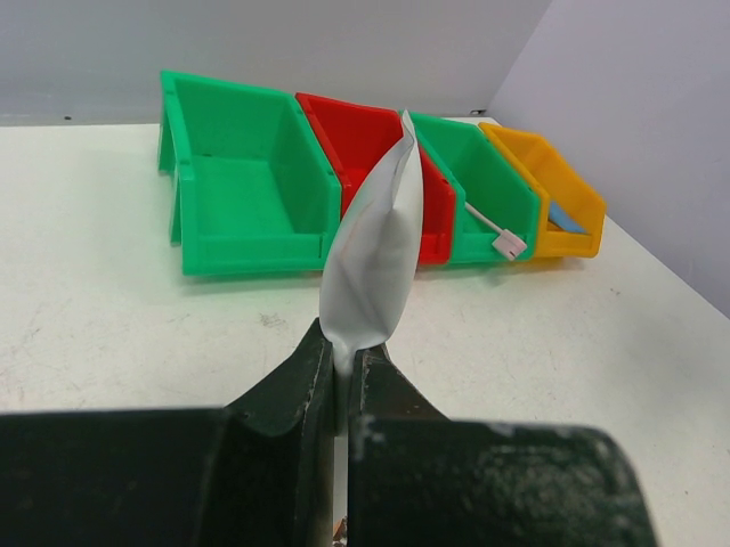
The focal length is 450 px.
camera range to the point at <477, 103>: 84.2 cm.
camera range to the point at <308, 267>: 35.8 cm.
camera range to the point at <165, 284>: 33.0 cm.
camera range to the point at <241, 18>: 46.2 cm.
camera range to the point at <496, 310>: 45.2 cm.
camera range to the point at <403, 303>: 10.9 cm.
